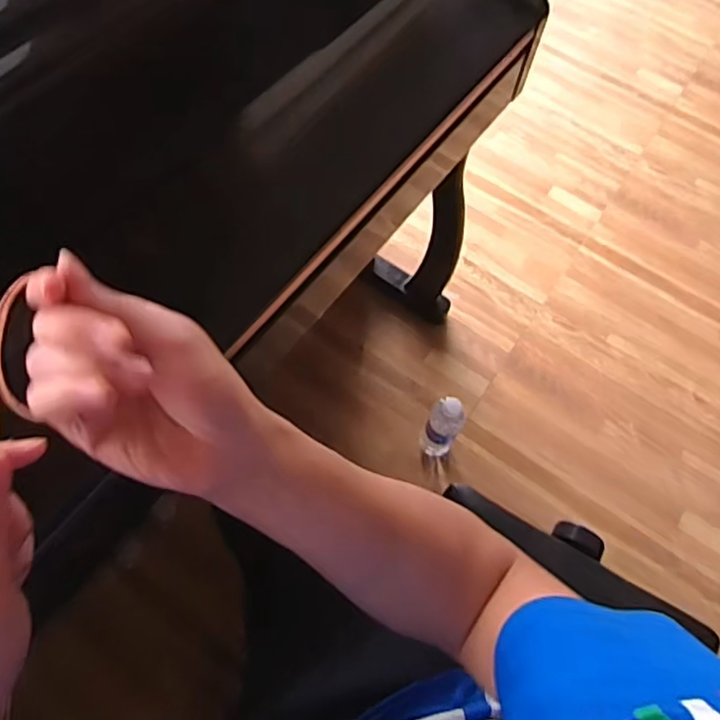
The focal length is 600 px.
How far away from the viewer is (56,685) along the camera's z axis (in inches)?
43.39

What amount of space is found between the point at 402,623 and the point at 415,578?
0.110ft

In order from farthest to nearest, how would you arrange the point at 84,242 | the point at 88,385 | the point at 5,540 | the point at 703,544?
the point at 703,544 > the point at 84,242 > the point at 5,540 > the point at 88,385

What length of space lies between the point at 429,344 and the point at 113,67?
96.4 centimetres

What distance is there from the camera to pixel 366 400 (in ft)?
4.250

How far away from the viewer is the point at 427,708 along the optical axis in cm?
51.6

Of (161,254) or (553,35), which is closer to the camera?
(161,254)

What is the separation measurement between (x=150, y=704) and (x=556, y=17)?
2135 millimetres

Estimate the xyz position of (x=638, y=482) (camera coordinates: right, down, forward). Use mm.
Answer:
(569, 247, 1239)

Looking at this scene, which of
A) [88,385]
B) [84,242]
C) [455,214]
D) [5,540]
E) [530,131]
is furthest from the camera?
[530,131]

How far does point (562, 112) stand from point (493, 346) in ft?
2.785

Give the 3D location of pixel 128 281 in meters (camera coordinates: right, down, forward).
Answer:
(-0.225, -0.078, 0.587)

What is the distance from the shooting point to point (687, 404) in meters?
1.332

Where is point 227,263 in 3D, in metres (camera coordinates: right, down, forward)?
(-0.141, -0.105, 0.642)

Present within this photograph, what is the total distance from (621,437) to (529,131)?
919 millimetres

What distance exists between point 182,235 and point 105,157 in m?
0.109

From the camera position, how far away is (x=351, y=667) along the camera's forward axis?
0.524 meters

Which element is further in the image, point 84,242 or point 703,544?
point 703,544

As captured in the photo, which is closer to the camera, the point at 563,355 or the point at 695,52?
the point at 563,355

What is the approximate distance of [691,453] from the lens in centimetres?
126.4

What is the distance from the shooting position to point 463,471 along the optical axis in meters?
1.249

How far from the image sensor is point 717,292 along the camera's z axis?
1428 mm

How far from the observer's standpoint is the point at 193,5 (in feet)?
1.725
